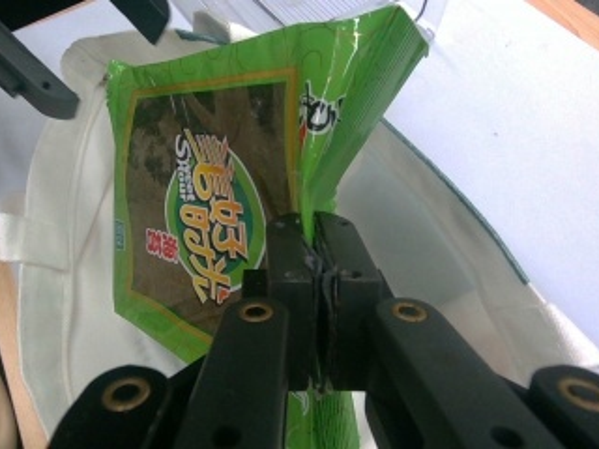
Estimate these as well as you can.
point [268, 184] depth from viewpoint ... 12 centimetres.
est. distance point [257, 251] to point [493, 159] ... 26 centimetres.
straight-line distance point [423, 231] to point [405, 317] ... 17 centimetres.
point [423, 231]-point [321, 242] closer to camera ... Point [321, 242].
deeper object, point [405, 317] vs point [493, 159] ... Point [493, 159].
foreground pick, point [257, 251] vs point [588, 283] ... Point [257, 251].
distance from point [588, 283] to point [321, 242] ... 26 centimetres.
